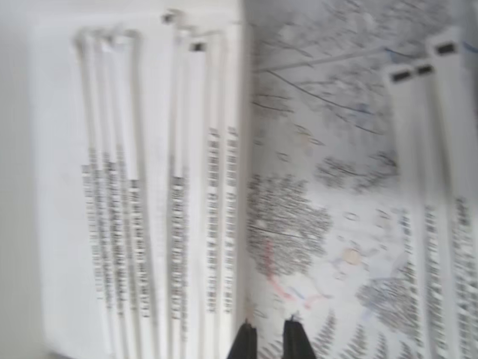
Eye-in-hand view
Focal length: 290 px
Operator check: the shallow white tray at pixel (17, 15) left or right of TCP? Use a full sentence.
Answer:
With respect to the fingers, the shallow white tray at pixel (17, 15) is located on the left.
Say the depth of the shallow white tray at pixel (17, 15). Report lengths in cm. Use a full sentence.
Answer:
The range from the camera to the shallow white tray at pixel (17, 15) is 18.2 centimeters.
